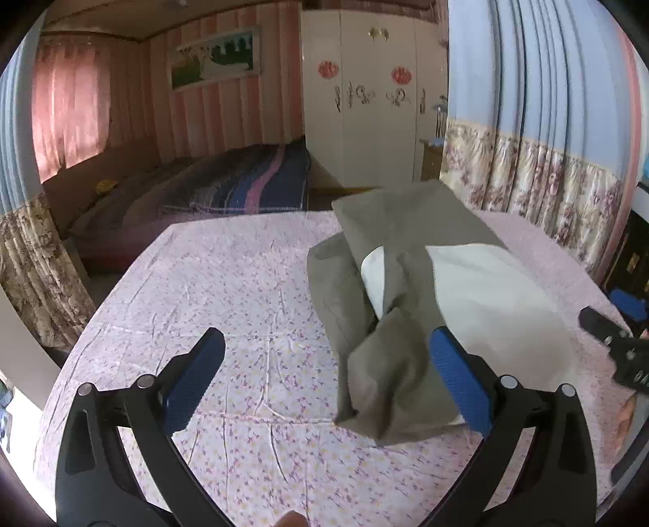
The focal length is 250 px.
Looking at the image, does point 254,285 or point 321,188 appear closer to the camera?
point 254,285

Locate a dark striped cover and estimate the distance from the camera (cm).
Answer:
[227, 186], 139.4 cm

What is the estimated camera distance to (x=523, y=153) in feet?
1.630

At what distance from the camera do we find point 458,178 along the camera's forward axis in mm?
576

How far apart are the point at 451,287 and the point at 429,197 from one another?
0.611 ft

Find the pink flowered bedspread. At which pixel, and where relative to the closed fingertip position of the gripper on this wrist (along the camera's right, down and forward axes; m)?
(227, 284), offset (-0.150, 0.003, 0.233)

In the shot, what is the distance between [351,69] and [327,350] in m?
2.616

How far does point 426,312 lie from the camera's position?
0.207m

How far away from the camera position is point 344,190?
266.0 centimetres

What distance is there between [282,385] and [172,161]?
338.0cm

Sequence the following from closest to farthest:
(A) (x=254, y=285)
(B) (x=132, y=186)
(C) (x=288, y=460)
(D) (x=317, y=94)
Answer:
(C) (x=288, y=460)
(A) (x=254, y=285)
(B) (x=132, y=186)
(D) (x=317, y=94)

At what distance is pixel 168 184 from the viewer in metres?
1.659

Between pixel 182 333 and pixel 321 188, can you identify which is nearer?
pixel 182 333

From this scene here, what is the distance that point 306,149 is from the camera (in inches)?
93.69

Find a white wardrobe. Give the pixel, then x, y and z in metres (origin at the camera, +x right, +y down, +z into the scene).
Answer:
[364, 102], at (0.393, -1.592, 2.143)

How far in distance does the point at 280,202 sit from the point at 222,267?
0.928m

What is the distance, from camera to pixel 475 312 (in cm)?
19.7

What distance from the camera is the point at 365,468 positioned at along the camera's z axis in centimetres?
15.2

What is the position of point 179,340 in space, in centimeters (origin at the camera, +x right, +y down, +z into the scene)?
(-18.6, 10.3, 26.9)

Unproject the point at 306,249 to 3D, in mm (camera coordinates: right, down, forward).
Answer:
(-34, -19, 441)
